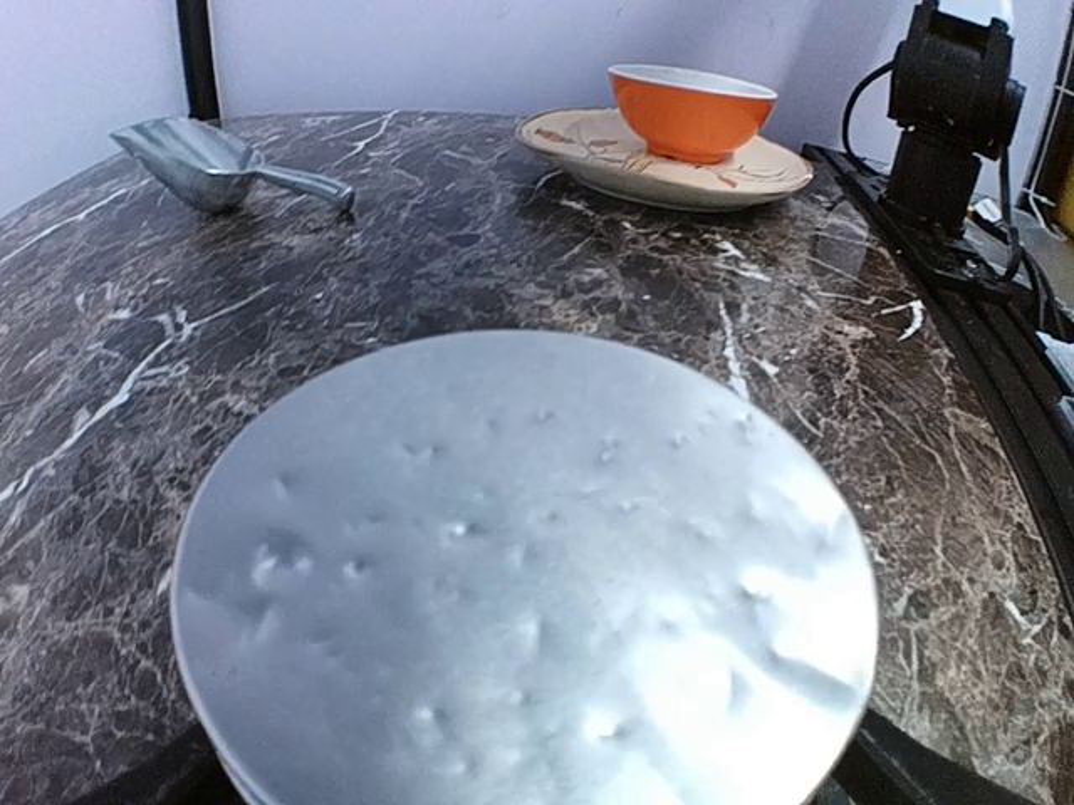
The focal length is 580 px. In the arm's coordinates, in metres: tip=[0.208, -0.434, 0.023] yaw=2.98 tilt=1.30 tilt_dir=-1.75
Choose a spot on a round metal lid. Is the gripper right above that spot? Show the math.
Round metal lid: at (527, 569)
Going straight down, the gripper lands at: (537, 710)
Gap right in the image ≈ -0.004 m
Gap up in the image ≈ -0.003 m
Image right, in the arm's axes = (cos(yaw), sin(yaw)) = (cos(2.98), sin(2.98)) = (-0.987, 0.161)
Image up, in the arm's axes = (-sin(yaw), cos(yaw)) = (-0.161, -0.987)
Move = gap right × image right + gap up × image up = -0.004 × (-0.987, 0.161) + (-0.003) × (-0.161, -0.987) = (0.004, 0.002) m
Goal = tip + move = (0.208, -0.434) + (0.004, 0.002) = (0.212, -0.432) m
Length of the move = √(0.004² + 0.002²) = 0.004 m
Lined up (within 0.02 m)? 0.004 < 0.02, so yes
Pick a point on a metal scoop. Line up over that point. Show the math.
Metal scoop: at (207, 166)
Going straight down, the gripper lands at: (537, 710)
Gap right in the image ≈ -0.183 m
Gap up in the image ≈ 0.261 m
Image right, in the arm's axes = (cos(yaw), sin(yaw)) = (cos(2.98), sin(2.98)) = (-0.987, 0.161)
Image up, in the arm's axes = (-sin(yaw), cos(yaw)) = (-0.161, -0.987)
Move = gap right × image right + gap up × image up = -0.183 × (-0.987, 0.161) + 0.261 × (-0.161, -0.987) = (0.139, -0.287) m
Goal = tip + move = (0.208, -0.434) + (0.139, -0.287) = (0.347, -0.721) m
Length of the move = √(0.139² + (-0.287)²) = 0.319 m
Lined up before the move (within 0.02 m)? 0.319 ≥ 0.02, so no
